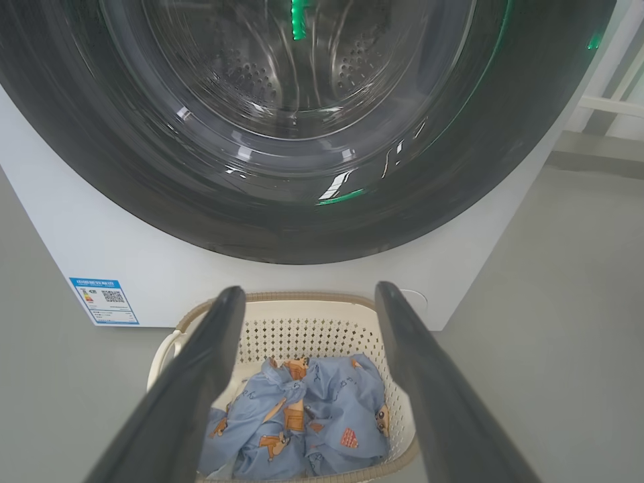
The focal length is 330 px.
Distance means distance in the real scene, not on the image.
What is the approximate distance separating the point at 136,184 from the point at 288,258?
0.17 m

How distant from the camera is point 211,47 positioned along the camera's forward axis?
1.001ft

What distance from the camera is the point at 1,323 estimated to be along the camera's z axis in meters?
0.50

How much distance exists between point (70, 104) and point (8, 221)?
0.60 m

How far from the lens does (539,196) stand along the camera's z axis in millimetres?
1013

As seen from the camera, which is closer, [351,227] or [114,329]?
[351,227]

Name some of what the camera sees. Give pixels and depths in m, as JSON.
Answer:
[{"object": "basket", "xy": [293, 300], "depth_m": 0.462}, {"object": "door", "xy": [157, 194], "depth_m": 0.325}]

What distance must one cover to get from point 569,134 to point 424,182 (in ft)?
4.34

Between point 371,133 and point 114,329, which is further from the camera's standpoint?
point 114,329

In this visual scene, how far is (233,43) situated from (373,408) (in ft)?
1.43

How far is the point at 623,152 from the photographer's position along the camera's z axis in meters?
1.19

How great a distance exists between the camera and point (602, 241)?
86.2 centimetres

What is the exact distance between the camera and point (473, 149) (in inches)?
12.11

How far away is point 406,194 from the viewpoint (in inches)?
13.41

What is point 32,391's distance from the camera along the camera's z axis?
17.19 inches

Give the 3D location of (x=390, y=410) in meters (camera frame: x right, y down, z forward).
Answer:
(0.086, 0.213, 0.423)

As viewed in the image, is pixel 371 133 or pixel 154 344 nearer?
pixel 371 133

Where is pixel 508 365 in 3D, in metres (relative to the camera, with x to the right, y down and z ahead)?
(0.313, 0.208, 0.561)
